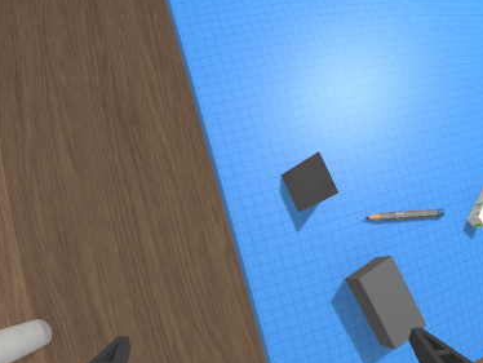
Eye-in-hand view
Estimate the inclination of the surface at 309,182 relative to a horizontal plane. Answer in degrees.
63 degrees
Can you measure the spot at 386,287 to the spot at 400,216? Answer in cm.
9.7cm
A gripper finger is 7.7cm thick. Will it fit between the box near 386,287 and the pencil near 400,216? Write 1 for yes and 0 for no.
0
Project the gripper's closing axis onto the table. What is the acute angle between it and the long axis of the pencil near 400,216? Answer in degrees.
4 degrees
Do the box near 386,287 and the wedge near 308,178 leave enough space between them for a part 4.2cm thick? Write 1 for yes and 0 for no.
1
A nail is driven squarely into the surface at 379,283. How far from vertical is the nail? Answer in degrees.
0 degrees
